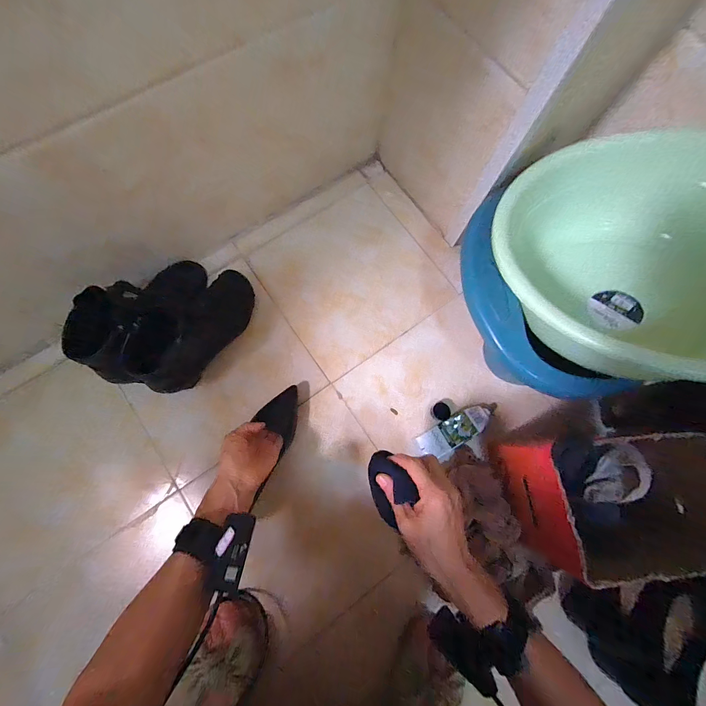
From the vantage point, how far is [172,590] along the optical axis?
1.016 ft

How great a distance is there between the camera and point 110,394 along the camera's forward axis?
53.3 cm

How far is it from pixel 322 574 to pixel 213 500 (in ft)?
0.770

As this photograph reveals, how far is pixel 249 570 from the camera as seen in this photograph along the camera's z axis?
0.478 m

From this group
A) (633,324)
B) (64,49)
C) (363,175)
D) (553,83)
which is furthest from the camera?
(363,175)

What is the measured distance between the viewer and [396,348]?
572 millimetres

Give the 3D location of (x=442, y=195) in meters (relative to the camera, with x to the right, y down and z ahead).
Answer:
(0.162, -0.286, 0.568)

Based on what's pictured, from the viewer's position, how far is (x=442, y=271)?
60.8 cm

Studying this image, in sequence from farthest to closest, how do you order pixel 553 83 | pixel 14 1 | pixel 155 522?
1. pixel 155 522
2. pixel 553 83
3. pixel 14 1

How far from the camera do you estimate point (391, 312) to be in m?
0.588

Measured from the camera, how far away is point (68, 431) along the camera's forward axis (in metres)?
0.531

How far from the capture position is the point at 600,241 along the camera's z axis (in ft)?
1.521

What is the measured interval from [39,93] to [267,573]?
2.068ft

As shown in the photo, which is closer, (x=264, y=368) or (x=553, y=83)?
(x=553, y=83)

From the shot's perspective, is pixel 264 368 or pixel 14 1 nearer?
pixel 14 1

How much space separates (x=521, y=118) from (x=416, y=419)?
0.440 meters

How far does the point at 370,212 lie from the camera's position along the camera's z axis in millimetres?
633

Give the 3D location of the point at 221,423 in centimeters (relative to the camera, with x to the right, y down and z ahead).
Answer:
(-22.6, 12.1, 53.8)

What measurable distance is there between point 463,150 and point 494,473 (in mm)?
507

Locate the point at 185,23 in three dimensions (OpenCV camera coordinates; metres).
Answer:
(-0.167, -0.329, 0.314)

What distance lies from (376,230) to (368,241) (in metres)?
0.030

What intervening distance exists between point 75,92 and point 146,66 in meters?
0.073

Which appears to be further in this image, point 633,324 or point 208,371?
point 208,371
